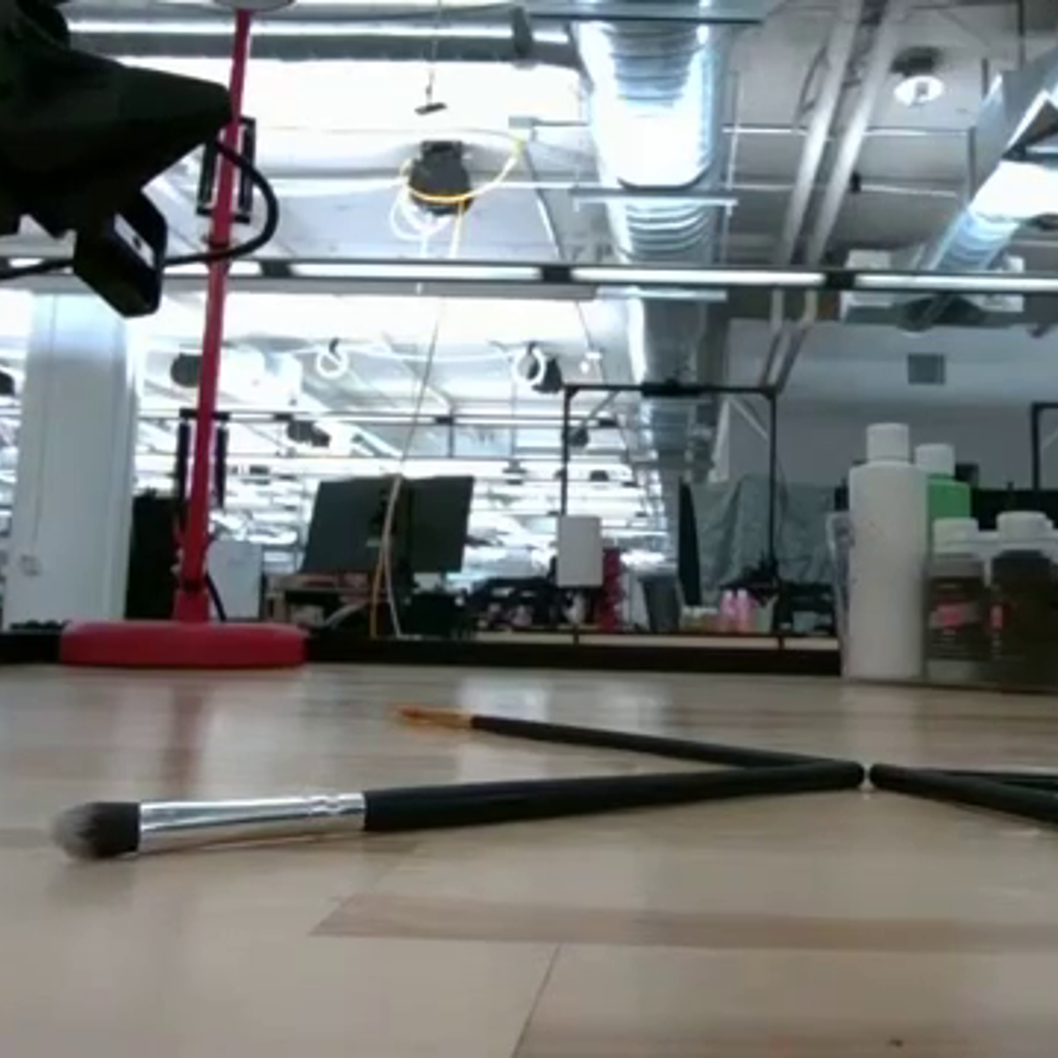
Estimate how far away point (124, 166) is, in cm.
36.1
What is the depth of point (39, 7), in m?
0.396
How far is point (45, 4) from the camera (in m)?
0.398
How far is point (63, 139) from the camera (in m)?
0.342
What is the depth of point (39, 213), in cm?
37.8
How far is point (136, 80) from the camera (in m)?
0.353
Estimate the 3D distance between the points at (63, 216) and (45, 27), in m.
0.089
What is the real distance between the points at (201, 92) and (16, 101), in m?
0.061
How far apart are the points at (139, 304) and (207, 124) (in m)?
0.103
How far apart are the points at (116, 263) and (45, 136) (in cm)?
10.6
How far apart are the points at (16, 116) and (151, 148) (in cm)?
4.2
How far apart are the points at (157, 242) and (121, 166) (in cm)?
9.5
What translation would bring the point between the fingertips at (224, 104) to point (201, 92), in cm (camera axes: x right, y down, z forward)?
-0.6, -0.2, -0.5
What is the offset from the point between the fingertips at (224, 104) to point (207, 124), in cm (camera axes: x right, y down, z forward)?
-0.6, 0.8, -0.1
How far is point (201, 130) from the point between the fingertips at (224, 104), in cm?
1.3
